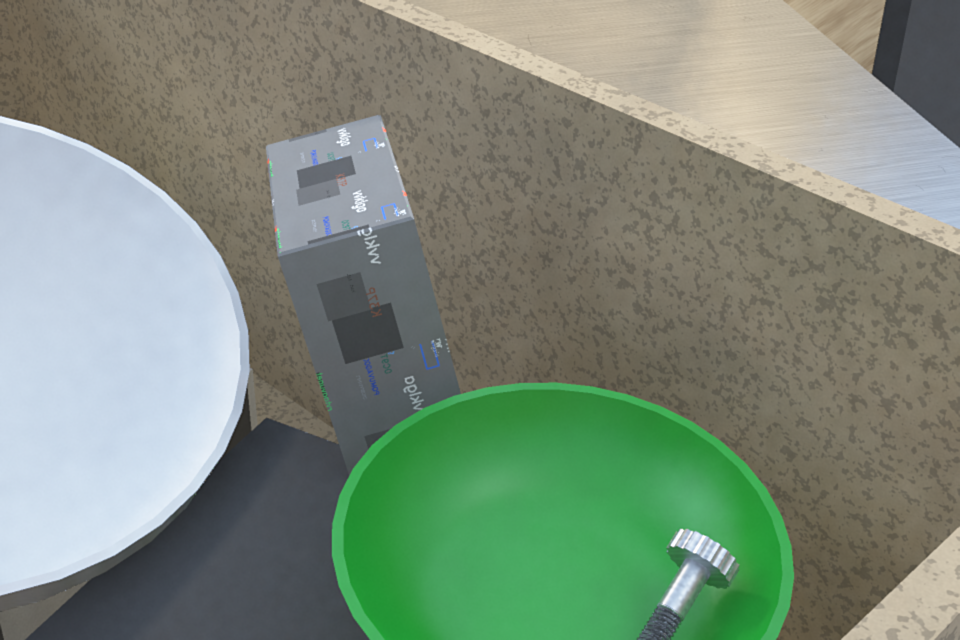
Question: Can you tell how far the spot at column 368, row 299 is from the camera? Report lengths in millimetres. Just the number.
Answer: 410

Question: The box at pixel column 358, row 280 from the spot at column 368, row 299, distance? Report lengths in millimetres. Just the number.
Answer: 7

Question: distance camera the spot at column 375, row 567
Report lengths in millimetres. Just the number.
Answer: 380

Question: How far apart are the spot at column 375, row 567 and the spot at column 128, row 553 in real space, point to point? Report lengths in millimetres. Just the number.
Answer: 86

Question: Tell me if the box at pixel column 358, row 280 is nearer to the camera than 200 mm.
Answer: No

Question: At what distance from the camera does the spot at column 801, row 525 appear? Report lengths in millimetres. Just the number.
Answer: 464

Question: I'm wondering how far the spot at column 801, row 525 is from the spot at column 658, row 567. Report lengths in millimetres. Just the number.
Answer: 85

